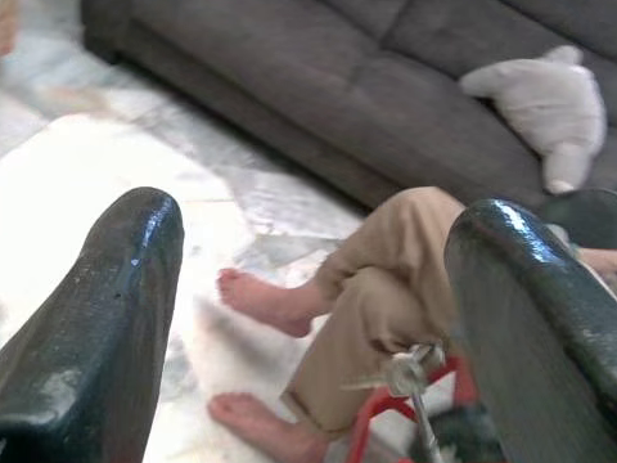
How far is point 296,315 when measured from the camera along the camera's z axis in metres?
0.965

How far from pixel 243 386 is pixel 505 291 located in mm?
1035

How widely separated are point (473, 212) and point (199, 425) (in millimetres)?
946

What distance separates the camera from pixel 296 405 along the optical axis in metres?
0.875

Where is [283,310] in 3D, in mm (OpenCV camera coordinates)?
(-49, 146, 984)

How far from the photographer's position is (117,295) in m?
0.066

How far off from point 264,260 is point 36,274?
0.546m

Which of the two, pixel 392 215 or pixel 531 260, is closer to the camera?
pixel 531 260

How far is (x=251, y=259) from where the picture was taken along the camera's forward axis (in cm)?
133.9

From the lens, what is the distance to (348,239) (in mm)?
794

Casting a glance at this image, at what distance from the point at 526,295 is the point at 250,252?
1.290 meters

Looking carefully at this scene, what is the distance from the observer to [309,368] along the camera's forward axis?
83.4cm

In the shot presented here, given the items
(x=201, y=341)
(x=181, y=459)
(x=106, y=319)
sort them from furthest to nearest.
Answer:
(x=201, y=341)
(x=181, y=459)
(x=106, y=319)

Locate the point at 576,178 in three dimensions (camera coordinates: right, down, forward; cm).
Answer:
(70.7, -14.3, 141.1)

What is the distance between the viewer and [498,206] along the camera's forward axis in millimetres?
103

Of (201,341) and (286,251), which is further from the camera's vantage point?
(286,251)

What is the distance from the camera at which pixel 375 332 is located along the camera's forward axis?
0.727 meters
